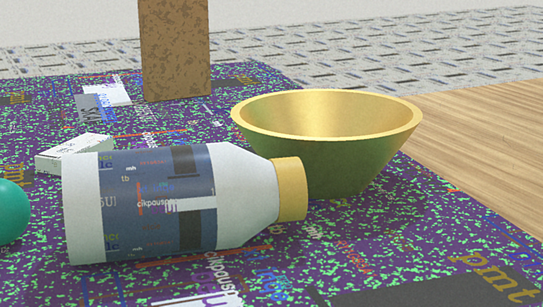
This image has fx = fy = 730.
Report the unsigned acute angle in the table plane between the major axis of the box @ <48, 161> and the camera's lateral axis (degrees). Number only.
67
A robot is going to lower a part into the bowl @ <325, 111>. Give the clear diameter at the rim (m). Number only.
0.10
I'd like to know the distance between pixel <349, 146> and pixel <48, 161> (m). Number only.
0.19
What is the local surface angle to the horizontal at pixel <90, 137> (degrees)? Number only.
0
